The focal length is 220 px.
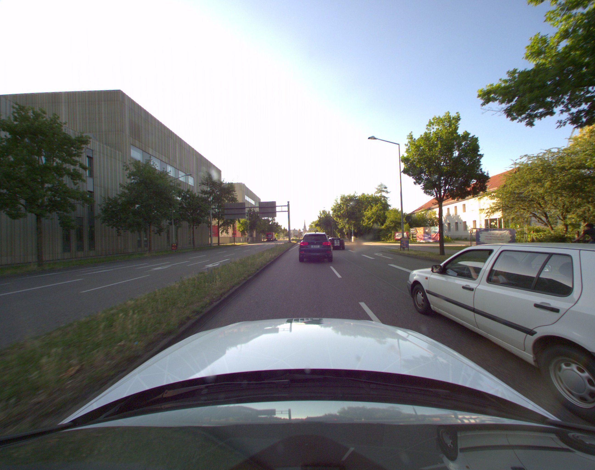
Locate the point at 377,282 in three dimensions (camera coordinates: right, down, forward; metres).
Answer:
(2.43, 1.54, 7.12)

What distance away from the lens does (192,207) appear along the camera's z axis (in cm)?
3278

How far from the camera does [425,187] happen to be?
1627 centimetres

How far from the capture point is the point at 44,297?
6370mm

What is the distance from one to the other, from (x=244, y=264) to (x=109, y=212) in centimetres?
2110

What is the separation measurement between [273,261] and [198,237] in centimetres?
4362

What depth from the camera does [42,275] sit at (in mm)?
12318

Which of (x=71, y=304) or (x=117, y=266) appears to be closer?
(x=71, y=304)

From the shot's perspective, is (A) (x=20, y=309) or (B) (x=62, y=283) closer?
(A) (x=20, y=309)

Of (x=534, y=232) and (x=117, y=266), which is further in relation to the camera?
(x=534, y=232)

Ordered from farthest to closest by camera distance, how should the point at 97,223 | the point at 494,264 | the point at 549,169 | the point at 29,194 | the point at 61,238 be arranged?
the point at 97,223 → the point at 61,238 → the point at 549,169 → the point at 29,194 → the point at 494,264

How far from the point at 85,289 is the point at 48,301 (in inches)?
55.7

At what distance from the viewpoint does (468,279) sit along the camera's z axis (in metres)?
3.07

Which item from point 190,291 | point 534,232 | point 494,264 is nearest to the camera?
point 494,264

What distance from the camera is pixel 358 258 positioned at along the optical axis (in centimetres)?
1453

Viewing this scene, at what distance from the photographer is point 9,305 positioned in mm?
5587

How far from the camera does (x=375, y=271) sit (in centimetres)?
933

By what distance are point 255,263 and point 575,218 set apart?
2001 cm

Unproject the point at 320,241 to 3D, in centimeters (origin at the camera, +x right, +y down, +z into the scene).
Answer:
(99, 41, 1193)

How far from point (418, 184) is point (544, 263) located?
49.1 ft

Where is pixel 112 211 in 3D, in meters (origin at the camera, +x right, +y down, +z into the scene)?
(-20.03, -2.29, 23.59)

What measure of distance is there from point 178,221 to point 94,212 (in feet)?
33.0

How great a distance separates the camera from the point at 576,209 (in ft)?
43.8
